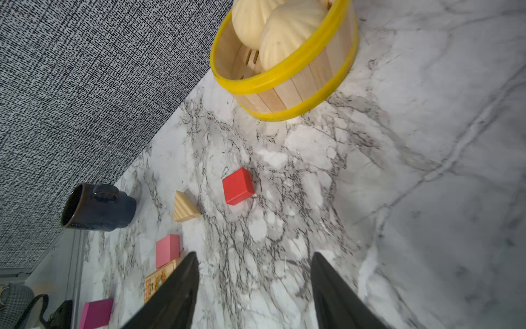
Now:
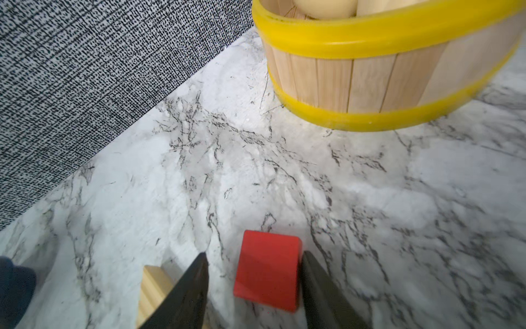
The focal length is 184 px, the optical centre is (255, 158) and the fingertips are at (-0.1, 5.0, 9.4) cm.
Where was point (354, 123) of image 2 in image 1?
[266, 118]
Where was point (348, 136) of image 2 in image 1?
[265, 124]
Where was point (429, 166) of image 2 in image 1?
[292, 140]
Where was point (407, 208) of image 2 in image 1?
[277, 161]
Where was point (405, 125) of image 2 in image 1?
[290, 117]
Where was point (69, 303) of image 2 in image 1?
[150, 209]
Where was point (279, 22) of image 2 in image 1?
[225, 81]
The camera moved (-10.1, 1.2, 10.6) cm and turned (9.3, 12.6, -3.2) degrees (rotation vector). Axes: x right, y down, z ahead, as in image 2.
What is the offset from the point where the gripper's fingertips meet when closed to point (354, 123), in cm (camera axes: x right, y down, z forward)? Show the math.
In image 1: (266, 118)
Lens distortion: small
With the camera's turn undone = (266, 118) rotated by (-9.3, -12.6, 3.2) degrees = (227, 148)
Shift in x = 227 − 354 = -127 px
Pixels from centre = 227 − 255 = -28 px
Depth = (focal length × move right − pixels from centre × move ahead) / shift = (184 × (-10.1) − (-28) × 10.6) / (-127) = (-1858.4 − (-296.8)) / (-127) = -1561.6 / (-127) = 12.3 cm
Right of the camera ≈ 6.6 cm
Down from the camera ≈ -2.1 cm
Offset = (right, down, depth) − fingertips = (6.6, -2.1, 12.3) − (-0.1, 5.0, 9.4) = (6.7, -7.1, 2.9) cm
Between the fingers? no
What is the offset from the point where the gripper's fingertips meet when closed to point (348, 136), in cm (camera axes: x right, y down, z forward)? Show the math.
In image 1: (265, 124)
Lens distortion: small
With the camera's turn undone = (265, 124) rotated by (-9.3, -12.6, 3.2) degrees = (225, 154)
Shift in x = 225 − 348 = -123 px
Pixels from centre = 225 − 255 = -30 px
Depth = (focal length × move right − pixels from centre × move ahead) / shift = (184 × (-10.1) − (-30) × 10.6) / (-123) = (-1858.4 − (-318)) / (-123) = -1540.4 / (-123) = 12.5 cm
Right of the camera = (x − centre x) × depth / focal length = (348 − 255) × 12.5 / 184 = 6.3 cm
Down from the camera = (y − centre y) × depth / focal length = (136 − 158) × 12.5 / 184 = -1.5 cm
Offset = (right, down, depth) − fingertips = (6.3, -1.5, 12.5) − (-0.1, 5.0, 9.4) = (6.4, -6.5, 3.1) cm
Between the fingers? no
